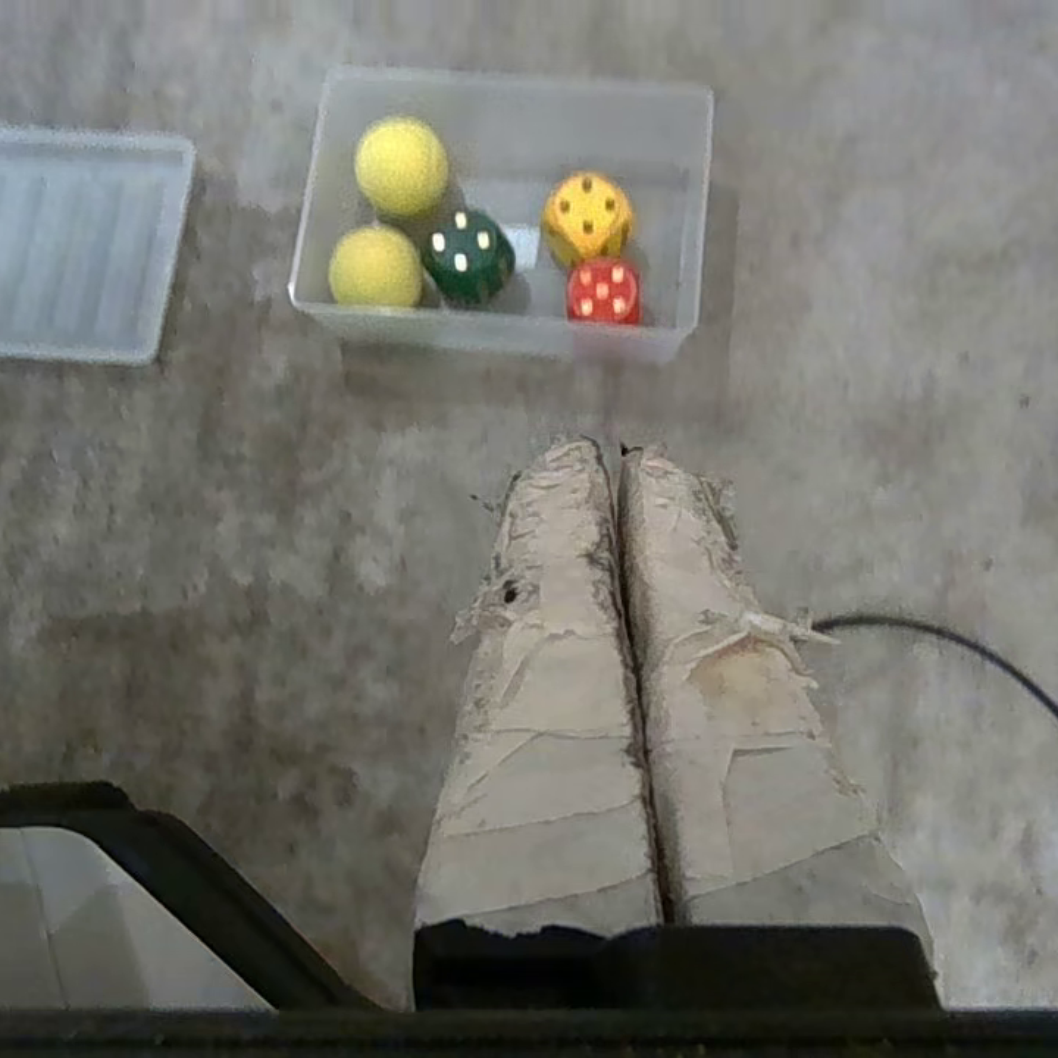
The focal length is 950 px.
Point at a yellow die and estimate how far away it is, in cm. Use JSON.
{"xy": [588, 218], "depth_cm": 62.7}
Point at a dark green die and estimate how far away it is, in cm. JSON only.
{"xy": [463, 252], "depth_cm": 62.7}
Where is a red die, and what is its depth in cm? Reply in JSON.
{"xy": [601, 288], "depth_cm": 61.6}
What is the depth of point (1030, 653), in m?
0.605
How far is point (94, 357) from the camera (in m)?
0.685
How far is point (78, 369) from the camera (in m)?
0.692
